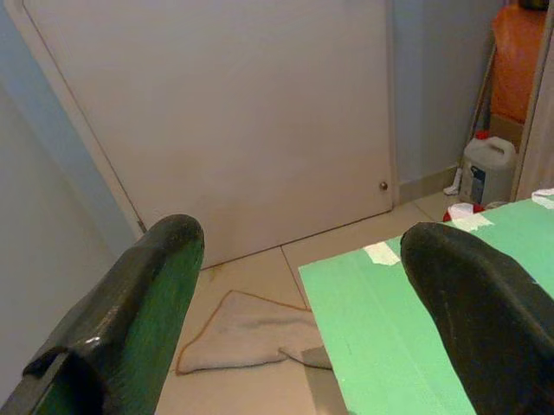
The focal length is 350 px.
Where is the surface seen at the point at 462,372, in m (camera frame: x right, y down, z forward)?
(0.039, 0.036, 0.076)

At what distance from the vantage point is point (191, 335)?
0.981 meters

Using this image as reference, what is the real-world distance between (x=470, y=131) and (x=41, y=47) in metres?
1.258

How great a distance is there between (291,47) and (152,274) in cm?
95.9

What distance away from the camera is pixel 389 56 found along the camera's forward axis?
1.001 metres

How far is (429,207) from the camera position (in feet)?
4.089

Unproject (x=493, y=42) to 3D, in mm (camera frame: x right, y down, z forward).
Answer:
(636, -493, 1051)

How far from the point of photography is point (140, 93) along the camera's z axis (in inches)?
35.35

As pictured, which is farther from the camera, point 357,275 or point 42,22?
point 42,22

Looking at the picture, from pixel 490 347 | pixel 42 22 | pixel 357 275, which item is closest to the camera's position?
pixel 490 347

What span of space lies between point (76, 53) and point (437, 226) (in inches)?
38.54

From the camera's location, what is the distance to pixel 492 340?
0.066m

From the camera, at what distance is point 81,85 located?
86.2cm

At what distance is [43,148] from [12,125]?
95mm

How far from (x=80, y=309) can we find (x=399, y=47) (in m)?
1.119

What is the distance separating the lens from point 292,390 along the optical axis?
2.689ft

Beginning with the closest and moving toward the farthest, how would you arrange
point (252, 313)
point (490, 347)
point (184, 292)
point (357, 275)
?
point (490, 347), point (184, 292), point (357, 275), point (252, 313)

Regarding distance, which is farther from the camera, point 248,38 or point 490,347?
point 248,38

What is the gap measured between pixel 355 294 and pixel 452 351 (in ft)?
1.142

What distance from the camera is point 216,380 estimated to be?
86.4cm

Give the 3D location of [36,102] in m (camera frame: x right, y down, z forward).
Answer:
(-0.596, -0.257, 0.857)

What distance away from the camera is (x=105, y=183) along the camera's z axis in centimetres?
98.3

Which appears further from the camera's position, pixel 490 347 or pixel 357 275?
pixel 357 275
